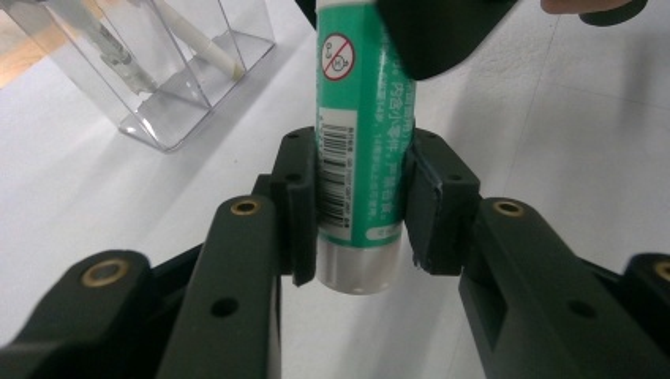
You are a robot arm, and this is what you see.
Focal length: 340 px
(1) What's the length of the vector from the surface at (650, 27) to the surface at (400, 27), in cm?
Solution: 28.3 cm
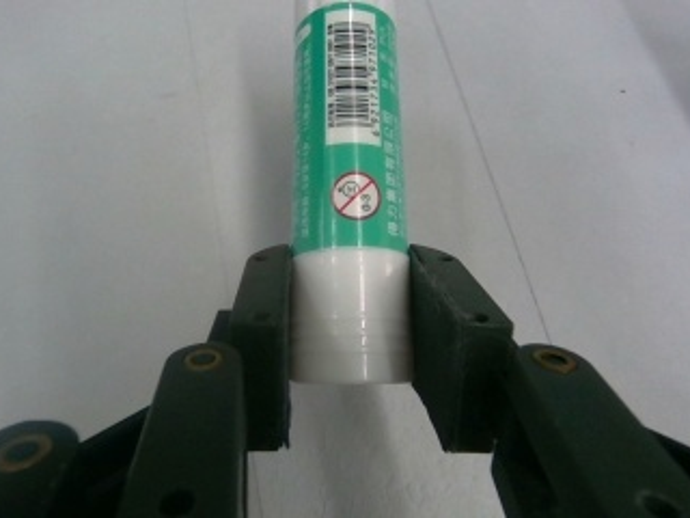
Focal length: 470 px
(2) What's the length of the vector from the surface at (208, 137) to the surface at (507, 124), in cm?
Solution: 10.4 cm
